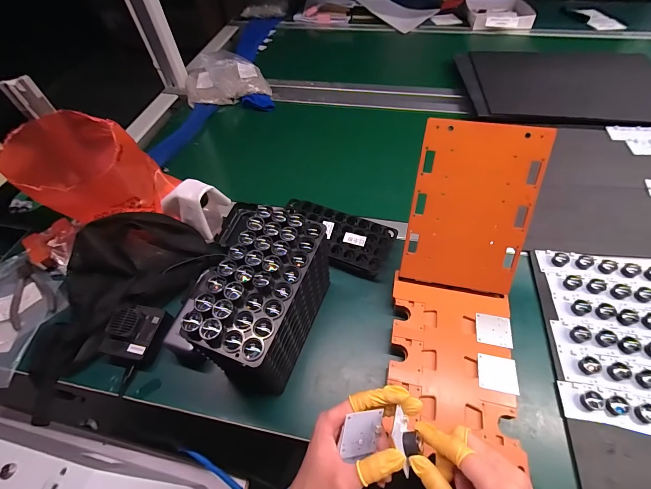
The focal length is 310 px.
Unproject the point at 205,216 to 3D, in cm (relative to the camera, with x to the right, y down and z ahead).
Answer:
(-20.6, -4.7, 53.2)

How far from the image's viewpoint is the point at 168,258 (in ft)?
1.778

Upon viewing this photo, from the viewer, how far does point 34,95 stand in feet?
1.601

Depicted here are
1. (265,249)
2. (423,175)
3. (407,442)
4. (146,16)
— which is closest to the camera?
(407,442)

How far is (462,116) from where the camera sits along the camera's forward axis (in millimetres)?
790

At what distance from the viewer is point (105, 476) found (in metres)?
0.408

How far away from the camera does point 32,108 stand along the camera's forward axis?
483 millimetres

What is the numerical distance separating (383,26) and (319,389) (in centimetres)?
117.1

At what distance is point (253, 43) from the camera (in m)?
1.048

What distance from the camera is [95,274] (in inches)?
18.72

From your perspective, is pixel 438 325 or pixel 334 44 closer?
pixel 438 325

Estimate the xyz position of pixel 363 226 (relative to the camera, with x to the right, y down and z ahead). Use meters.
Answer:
(0.069, -0.034, 0.568)

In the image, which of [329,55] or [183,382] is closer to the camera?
[183,382]

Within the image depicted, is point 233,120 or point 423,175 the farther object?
point 233,120

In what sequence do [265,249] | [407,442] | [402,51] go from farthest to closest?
[402,51] → [265,249] → [407,442]

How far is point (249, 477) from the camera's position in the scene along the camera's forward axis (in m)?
0.559

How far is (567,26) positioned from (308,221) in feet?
4.024

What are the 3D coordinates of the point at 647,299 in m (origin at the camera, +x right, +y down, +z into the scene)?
(0.494, 0.085, 0.477)

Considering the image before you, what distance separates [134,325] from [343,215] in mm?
383

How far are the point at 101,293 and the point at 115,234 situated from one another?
3.69 inches

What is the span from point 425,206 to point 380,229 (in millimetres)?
125

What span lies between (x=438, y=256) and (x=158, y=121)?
2.725 feet

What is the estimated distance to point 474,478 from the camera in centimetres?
25.3
